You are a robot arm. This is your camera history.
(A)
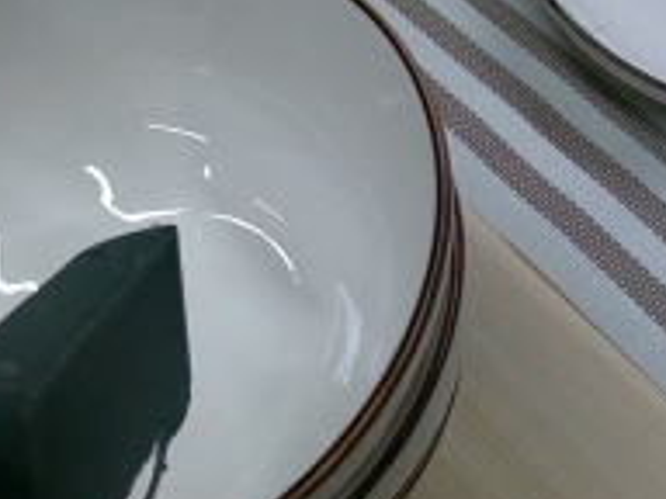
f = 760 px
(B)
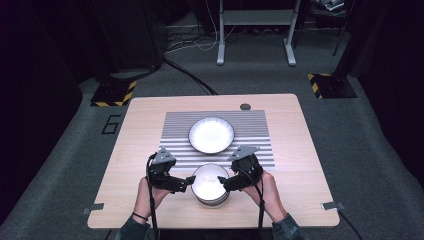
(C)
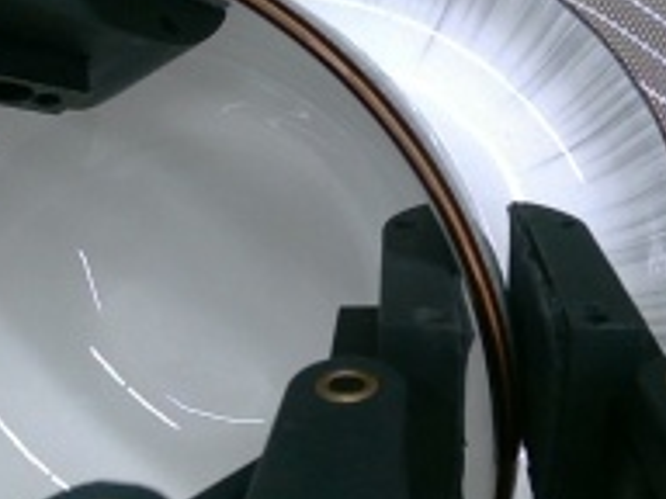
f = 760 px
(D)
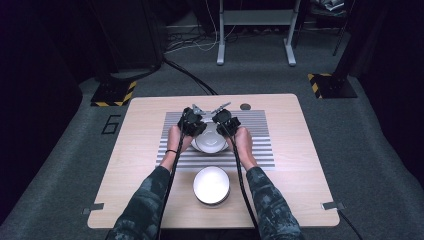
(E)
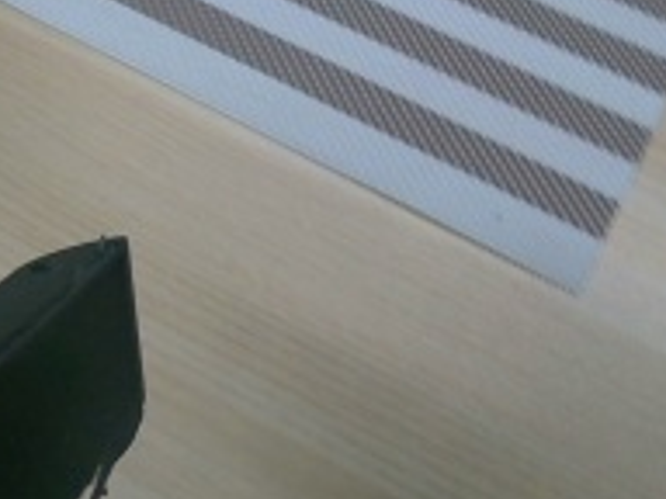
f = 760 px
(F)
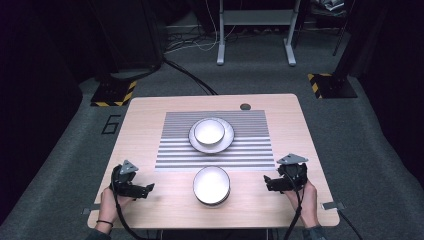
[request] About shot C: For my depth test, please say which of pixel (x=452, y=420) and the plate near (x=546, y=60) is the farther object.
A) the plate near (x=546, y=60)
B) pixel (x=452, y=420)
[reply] A)
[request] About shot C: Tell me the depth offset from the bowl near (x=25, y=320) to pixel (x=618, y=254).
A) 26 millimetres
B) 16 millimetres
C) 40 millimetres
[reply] C)
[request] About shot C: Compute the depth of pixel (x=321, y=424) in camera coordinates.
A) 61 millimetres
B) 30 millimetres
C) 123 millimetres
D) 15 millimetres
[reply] A)
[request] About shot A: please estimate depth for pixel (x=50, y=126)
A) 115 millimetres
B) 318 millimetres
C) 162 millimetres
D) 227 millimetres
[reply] C)
